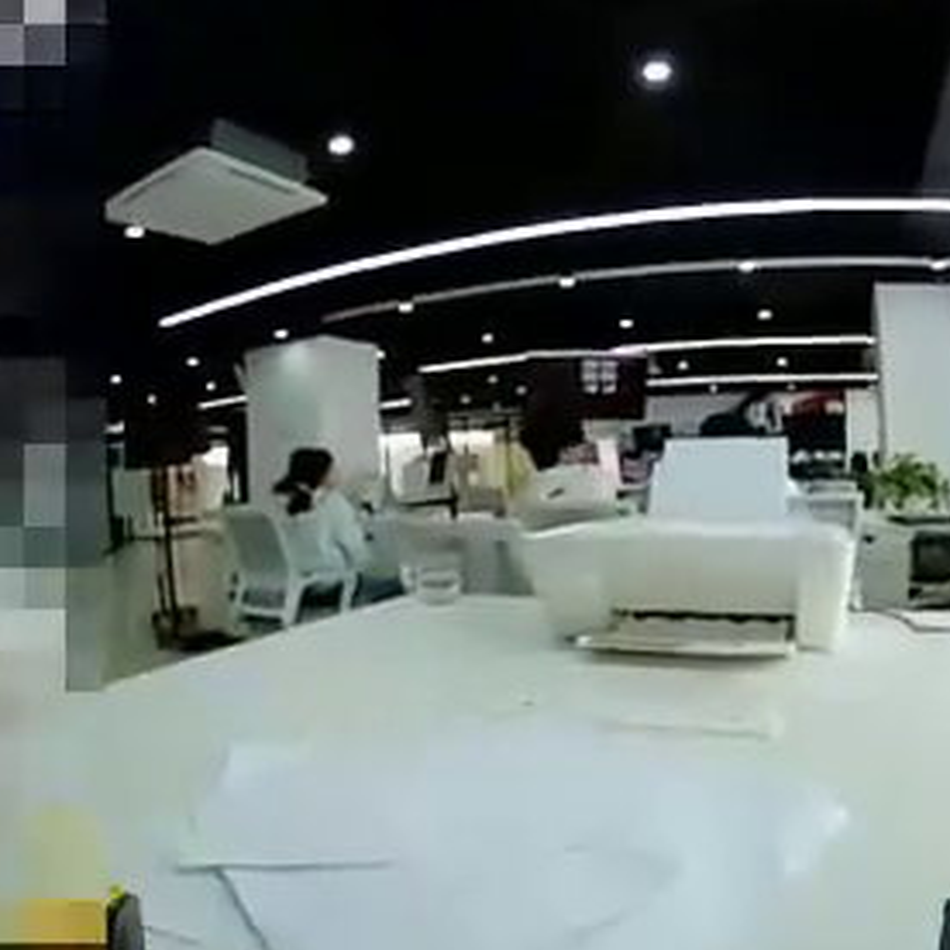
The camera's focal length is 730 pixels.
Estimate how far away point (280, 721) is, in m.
0.66
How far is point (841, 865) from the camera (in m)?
0.36
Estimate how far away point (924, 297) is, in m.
4.93
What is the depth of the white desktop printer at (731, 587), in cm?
94.7
